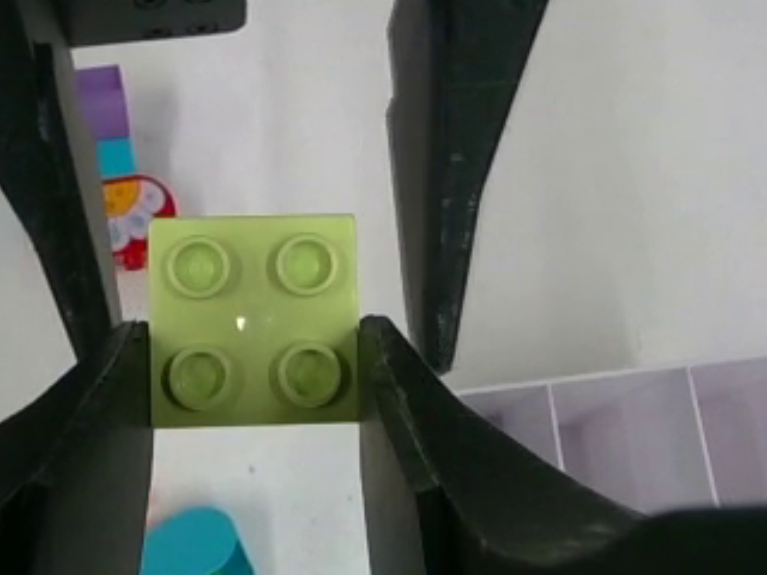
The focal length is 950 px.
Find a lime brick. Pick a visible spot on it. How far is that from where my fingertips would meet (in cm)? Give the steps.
Where the fingertips would meet: at (259, 343), depth ≈ 14.9 cm
Lime brick: at (252, 315), depth ≈ 14.3 cm
Forward = object depth - fingertip depth = 14.3 - 14.9 = -0.6 cm
Right of the fingertips ≈ -0.1 cm
Down from the fingertips ≈ -0.5 cm
Total distance = sqrt(forward^2 + right^2 + down^2) = sqrt((-0.6)^2 + (-0.1)^2 + (-0.5)^2) = 0.8 cm
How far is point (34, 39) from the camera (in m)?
0.149
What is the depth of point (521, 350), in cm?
49.0
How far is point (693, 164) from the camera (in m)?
0.547
